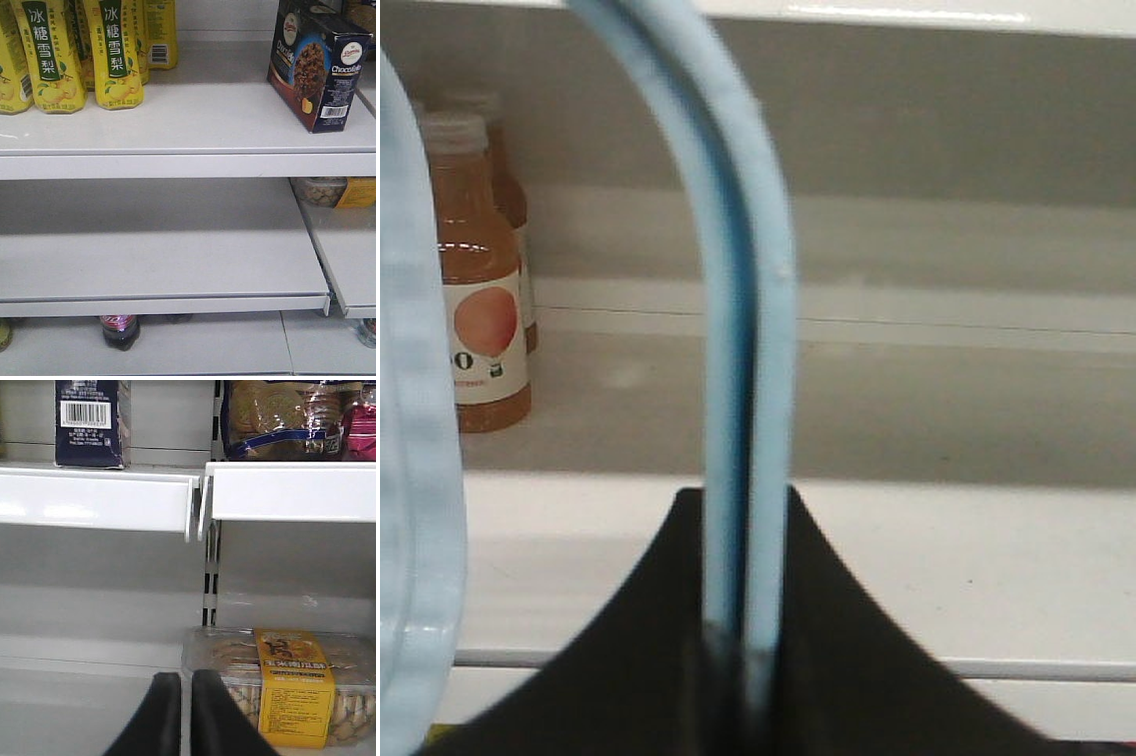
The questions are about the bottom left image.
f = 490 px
[request] State the gripper-frame displacement from the fingertips to the upright cookie carton at pixel (93,416).
[reply] Left: 54mm / up: 60mm / forward: 220mm.
